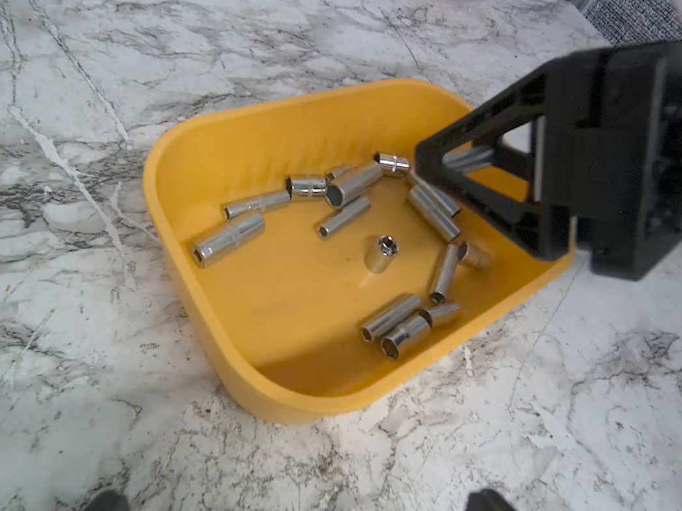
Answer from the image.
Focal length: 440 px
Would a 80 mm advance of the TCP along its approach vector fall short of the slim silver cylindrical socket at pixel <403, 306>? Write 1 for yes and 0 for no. 1
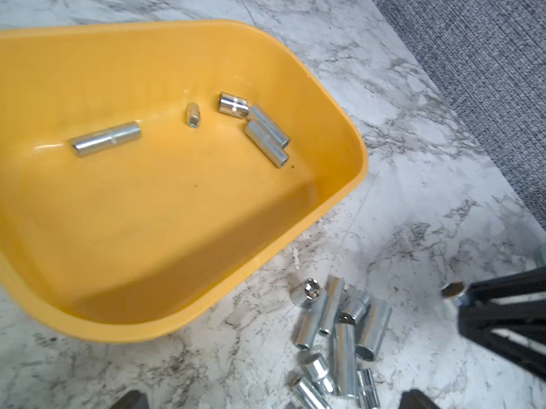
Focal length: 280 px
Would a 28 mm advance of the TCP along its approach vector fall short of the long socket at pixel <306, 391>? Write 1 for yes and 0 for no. 1
